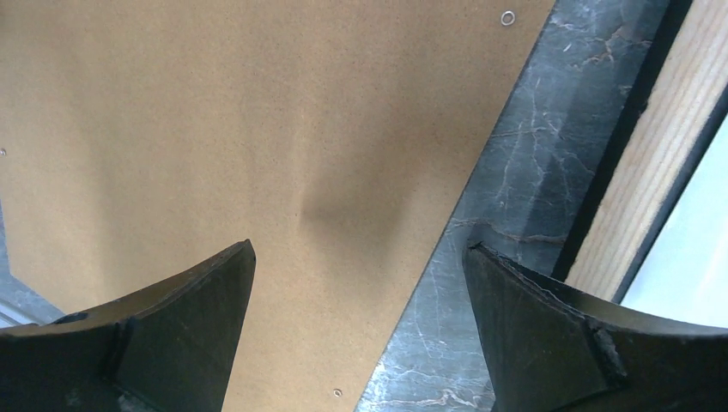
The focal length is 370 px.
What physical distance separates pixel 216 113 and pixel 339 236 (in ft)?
0.274

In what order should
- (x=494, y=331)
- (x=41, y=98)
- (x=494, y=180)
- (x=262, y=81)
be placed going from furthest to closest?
(x=41, y=98), (x=262, y=81), (x=494, y=180), (x=494, y=331)

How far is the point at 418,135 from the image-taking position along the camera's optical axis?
0.479ft

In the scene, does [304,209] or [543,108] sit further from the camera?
[304,209]

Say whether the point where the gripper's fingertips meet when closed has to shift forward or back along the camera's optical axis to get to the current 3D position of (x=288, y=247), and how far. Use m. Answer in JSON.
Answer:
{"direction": "forward", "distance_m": 0.037}

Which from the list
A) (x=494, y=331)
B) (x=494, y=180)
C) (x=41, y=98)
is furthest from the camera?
(x=41, y=98)

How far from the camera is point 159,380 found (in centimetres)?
8.0

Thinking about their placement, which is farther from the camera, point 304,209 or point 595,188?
point 304,209

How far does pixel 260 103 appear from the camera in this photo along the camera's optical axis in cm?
16.7

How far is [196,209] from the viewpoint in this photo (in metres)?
0.203

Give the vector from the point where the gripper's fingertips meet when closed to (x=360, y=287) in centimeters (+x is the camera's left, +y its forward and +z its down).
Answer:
(-0.1, 2.9, 2.2)

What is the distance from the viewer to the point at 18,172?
26.0cm

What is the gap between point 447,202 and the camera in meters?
0.150

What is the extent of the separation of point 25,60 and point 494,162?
0.273 metres

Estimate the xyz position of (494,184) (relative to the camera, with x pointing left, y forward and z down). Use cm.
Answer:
(-5.0, 14.1, -0.9)

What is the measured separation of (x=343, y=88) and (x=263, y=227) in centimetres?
8.1

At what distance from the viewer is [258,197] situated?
0.604ft

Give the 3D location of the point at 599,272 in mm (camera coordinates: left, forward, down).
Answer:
(-87, 135, 24)

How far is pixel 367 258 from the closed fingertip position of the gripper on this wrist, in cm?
2.4

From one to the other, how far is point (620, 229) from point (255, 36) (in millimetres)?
161

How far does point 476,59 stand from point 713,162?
0.261 feet

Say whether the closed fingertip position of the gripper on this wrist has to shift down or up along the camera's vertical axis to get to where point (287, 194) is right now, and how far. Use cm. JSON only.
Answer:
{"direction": "up", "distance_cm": 2.3}

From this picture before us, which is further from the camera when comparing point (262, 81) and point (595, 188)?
point (262, 81)

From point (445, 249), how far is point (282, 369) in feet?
0.422

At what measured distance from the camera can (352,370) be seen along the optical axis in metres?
0.197

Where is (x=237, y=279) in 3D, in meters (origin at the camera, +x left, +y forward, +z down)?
(0.043, 0.127, 0.025)

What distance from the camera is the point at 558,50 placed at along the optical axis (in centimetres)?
12.0
